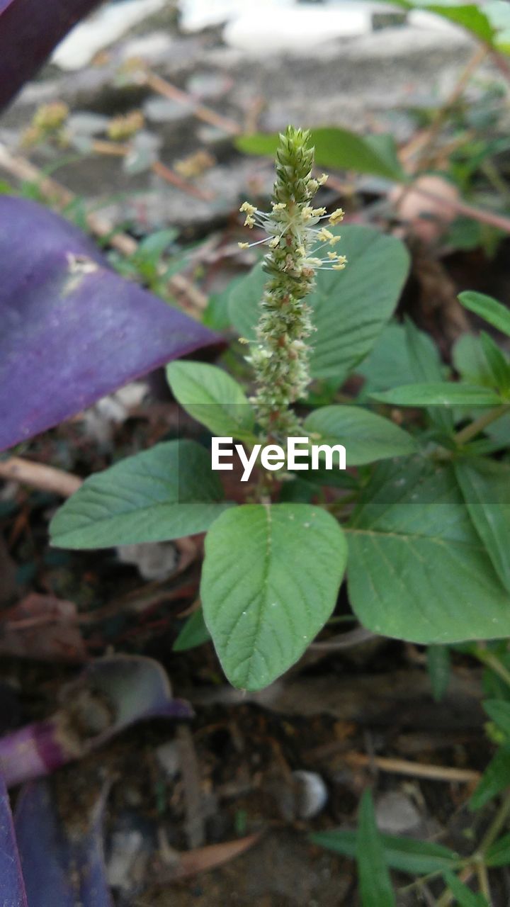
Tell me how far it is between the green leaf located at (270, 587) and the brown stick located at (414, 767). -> 10.5 cm
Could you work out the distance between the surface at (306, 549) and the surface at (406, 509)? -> 3.3 cm
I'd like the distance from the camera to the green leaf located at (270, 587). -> 16.9 cm
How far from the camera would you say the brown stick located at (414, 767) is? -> 24.4 cm
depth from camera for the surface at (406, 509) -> 19.7 cm
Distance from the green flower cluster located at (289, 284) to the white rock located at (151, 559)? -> 11.6 cm
